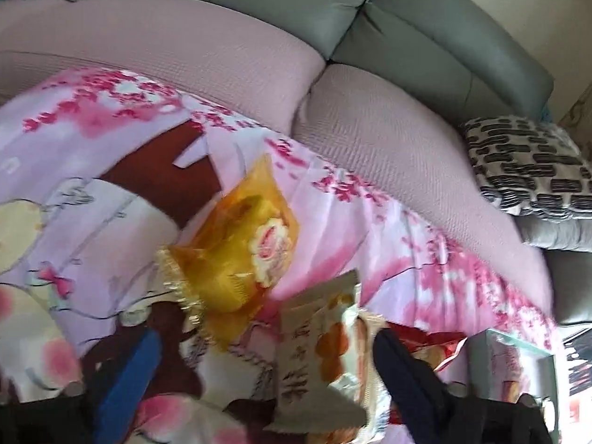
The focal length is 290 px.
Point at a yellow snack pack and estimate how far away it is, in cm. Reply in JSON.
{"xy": [221, 277], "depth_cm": 14.4}
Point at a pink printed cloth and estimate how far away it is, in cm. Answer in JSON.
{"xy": [23, 273], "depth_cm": 12.9}
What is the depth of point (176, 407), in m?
0.139
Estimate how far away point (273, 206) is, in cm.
16.8
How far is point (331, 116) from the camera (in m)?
0.402
